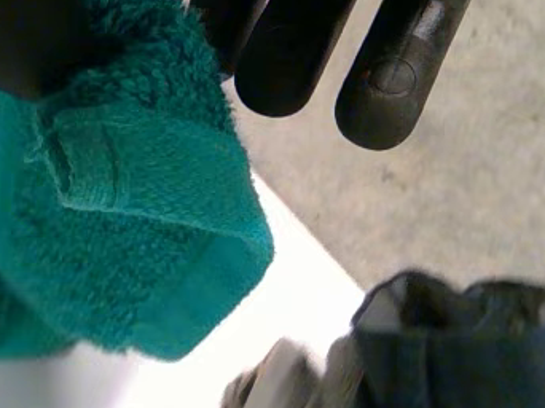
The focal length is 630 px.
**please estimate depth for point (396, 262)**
70.5 centimeters

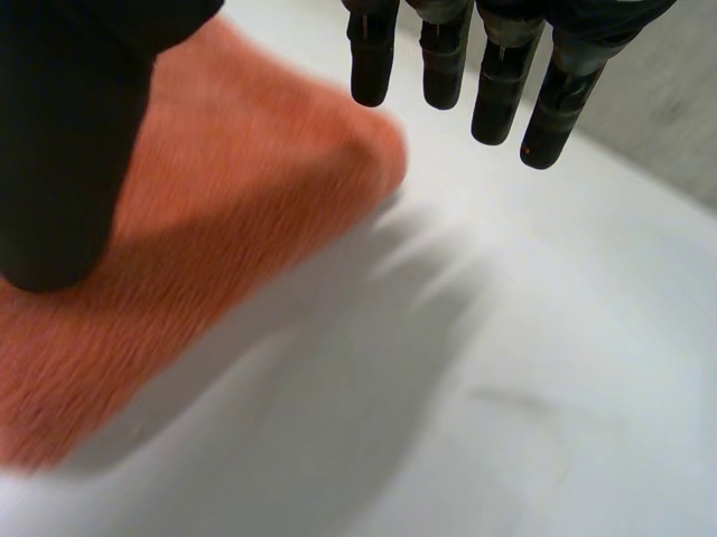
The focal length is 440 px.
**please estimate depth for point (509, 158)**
35.4 centimeters

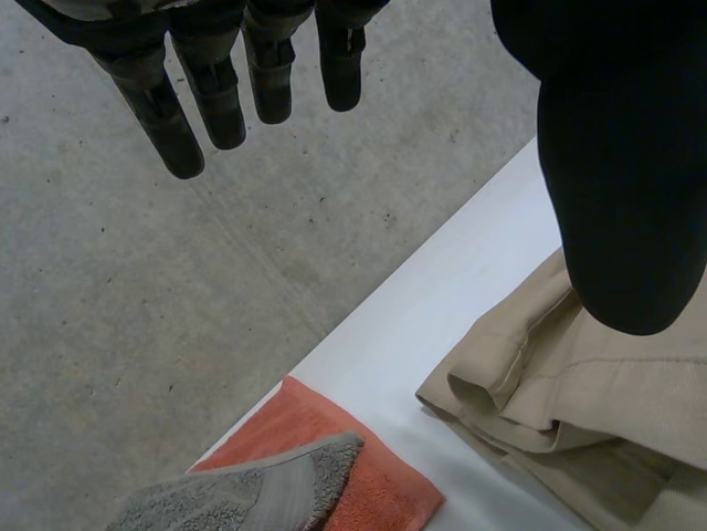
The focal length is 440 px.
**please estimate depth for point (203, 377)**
60.8 centimeters

